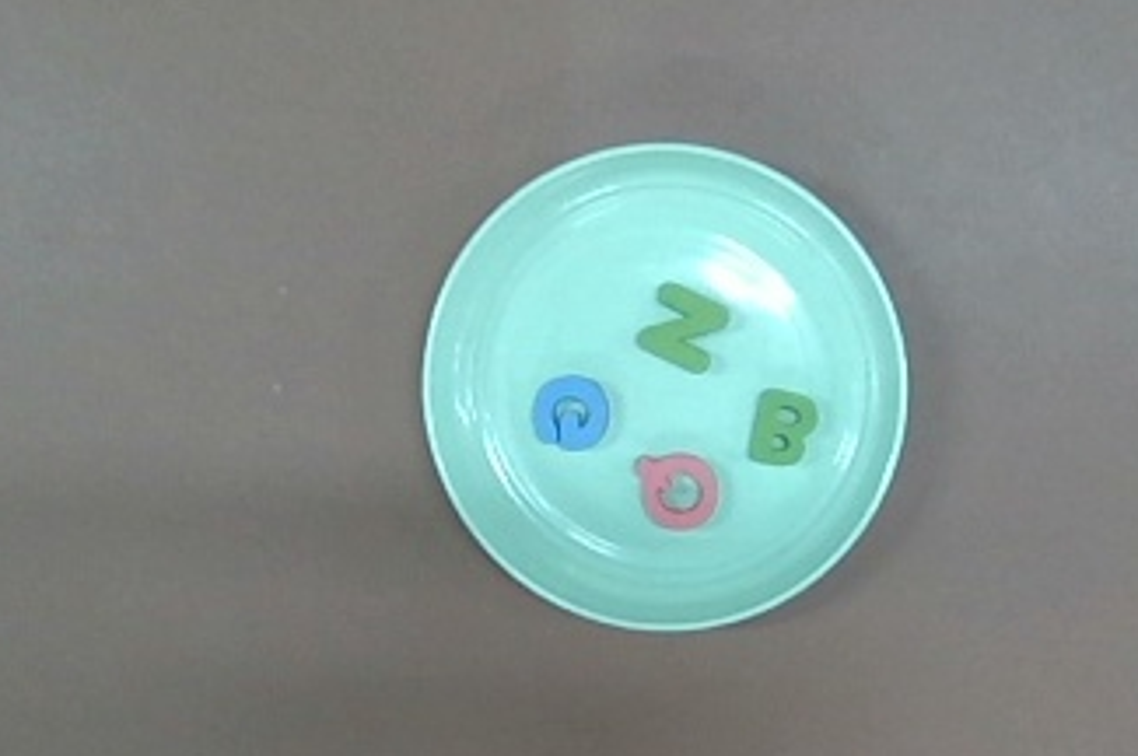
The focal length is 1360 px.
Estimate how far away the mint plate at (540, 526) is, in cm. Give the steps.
Physical size ≈ 20.0 cm
Opposite edges: (421, 388), (908, 388)
Apparent size = 908 - 421 = 487 px
Depth = focal length * physical size / apparent size = 1360 * 20.0 / 487 = 55.9 cm
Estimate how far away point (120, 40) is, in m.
0.57
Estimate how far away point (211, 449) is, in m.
0.60
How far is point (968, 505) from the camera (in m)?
0.58
